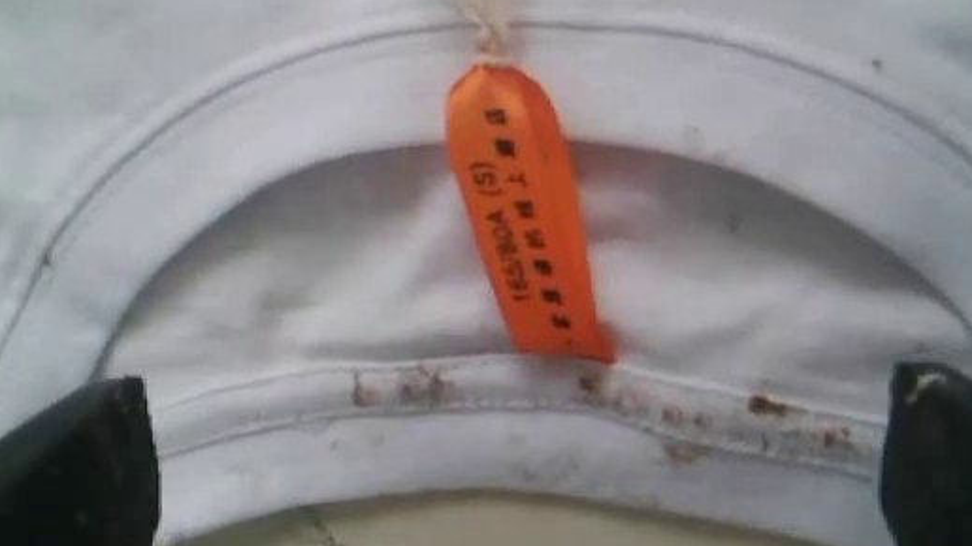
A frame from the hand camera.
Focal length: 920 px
The arm's lateral step to align the jaws with the T-shirt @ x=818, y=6 is 4.3 centimeters to the right.
The forward offset of the T-shirt from the gripper's fingertips along the tool axis is 3.5 centimeters.
The orange neck tag lies ahead of the gripper tips, along the gripper axis, by 2.9 centimeters.
Judging by the wrist camera, the tool tip reaches alignment with the orange neck tag by moving up.
The up/down move of the end effector in its own frame that lines it up with the T-shirt is 5.0 centimeters up.
